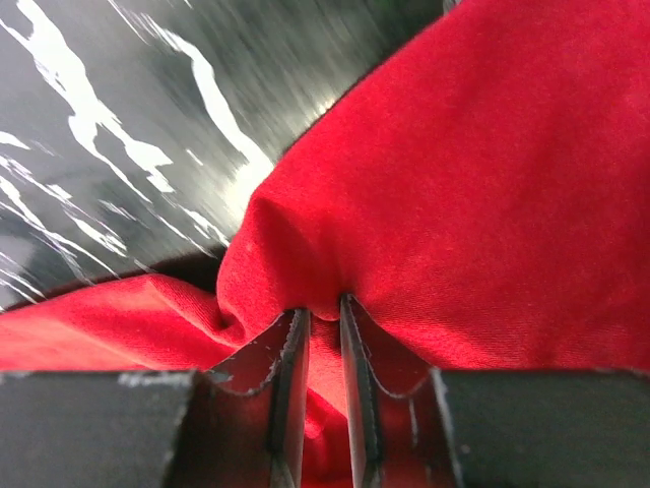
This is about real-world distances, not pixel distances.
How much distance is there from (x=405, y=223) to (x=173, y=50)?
0.080 meters

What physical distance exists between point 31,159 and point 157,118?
0.215 ft

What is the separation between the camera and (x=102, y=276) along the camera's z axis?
7.30 inches

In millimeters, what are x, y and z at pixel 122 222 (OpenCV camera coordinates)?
(-82, -10, 157)

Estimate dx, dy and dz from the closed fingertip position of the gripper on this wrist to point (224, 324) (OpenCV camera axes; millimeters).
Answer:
(-39, 10, 6)

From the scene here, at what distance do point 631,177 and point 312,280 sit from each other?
89mm

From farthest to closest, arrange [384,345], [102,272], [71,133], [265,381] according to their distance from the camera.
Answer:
[102,272], [71,133], [384,345], [265,381]

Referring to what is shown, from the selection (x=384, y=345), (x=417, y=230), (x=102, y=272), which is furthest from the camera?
(x=102, y=272)

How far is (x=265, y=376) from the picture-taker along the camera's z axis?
7.2 cm

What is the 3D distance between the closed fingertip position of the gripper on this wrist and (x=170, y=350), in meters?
0.078

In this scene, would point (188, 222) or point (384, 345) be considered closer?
point (384, 345)

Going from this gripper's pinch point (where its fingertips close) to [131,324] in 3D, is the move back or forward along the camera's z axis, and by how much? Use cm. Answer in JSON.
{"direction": "forward", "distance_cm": 2.9}

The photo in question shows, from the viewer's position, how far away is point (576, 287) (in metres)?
0.112

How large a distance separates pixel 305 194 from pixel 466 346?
7.1cm

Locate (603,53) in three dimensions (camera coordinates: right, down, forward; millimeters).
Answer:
(57, -40, 82)

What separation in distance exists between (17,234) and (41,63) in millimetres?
98

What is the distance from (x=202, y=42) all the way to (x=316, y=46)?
0.102 ft

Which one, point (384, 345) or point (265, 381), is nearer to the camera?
point (265, 381)

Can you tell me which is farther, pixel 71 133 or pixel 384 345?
pixel 71 133

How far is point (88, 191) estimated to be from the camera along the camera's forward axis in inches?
5.96

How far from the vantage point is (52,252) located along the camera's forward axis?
18.4 centimetres

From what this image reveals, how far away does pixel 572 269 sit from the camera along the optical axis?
0.110 meters

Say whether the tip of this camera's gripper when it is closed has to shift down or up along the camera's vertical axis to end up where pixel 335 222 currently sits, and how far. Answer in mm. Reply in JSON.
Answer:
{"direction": "up", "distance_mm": 27}

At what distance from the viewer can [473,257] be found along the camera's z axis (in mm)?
114

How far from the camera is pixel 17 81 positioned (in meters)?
0.128

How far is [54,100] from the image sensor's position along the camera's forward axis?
0.128 meters

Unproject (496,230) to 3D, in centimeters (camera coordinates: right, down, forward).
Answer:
(4.6, -0.5, 10.9)
